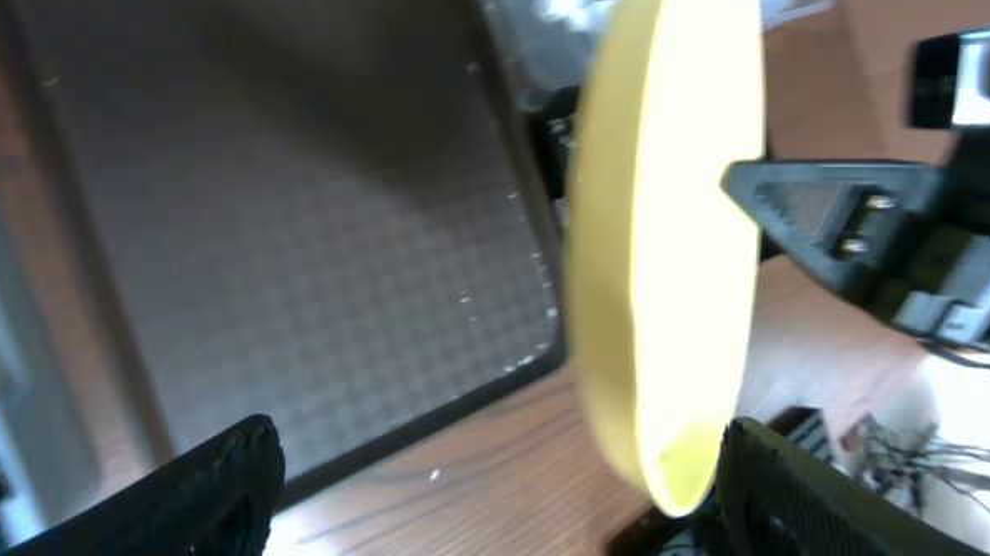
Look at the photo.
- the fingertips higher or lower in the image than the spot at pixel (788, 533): higher
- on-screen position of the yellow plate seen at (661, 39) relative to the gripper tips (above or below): above
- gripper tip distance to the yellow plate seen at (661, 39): 101 millimeters
